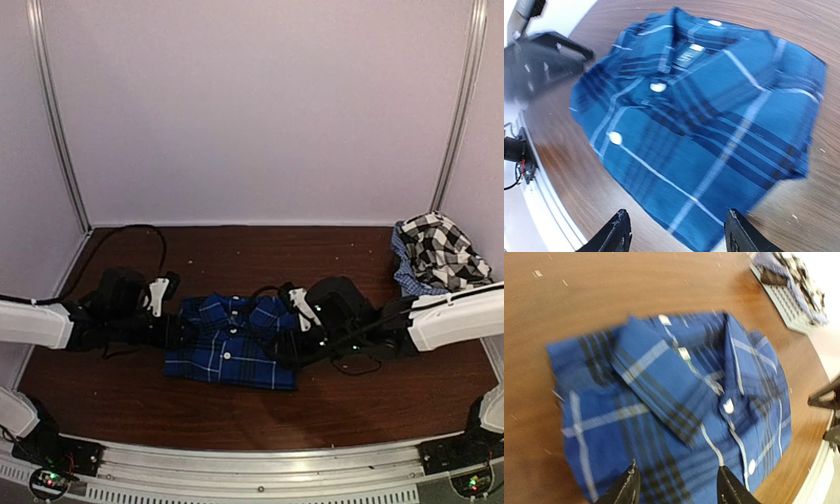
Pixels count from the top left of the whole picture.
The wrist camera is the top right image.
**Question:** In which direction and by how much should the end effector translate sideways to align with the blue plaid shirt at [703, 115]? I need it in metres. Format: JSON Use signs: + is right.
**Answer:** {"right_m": 0.023}

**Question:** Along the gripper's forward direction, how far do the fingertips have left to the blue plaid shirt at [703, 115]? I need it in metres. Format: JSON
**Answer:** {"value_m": 0.078}

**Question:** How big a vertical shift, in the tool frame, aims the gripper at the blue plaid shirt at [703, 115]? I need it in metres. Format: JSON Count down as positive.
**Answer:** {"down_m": -0.034}

